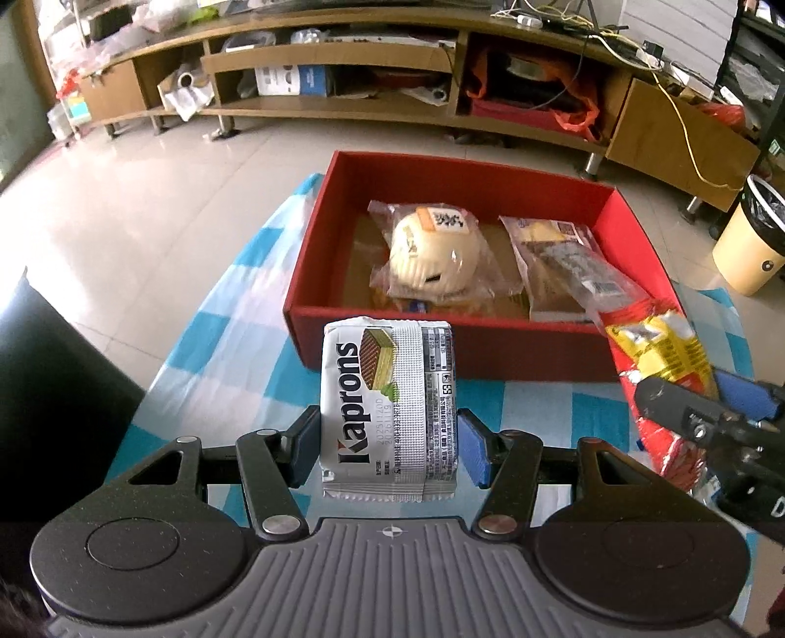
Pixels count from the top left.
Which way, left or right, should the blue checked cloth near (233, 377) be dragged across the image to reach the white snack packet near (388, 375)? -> Right.
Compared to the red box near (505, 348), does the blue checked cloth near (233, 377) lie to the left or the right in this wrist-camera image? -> Left.
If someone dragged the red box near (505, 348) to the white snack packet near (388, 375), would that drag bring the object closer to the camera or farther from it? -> Closer.
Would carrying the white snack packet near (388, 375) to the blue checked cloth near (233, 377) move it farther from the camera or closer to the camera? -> Farther.
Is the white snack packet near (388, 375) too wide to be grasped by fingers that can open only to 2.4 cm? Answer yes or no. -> Yes.
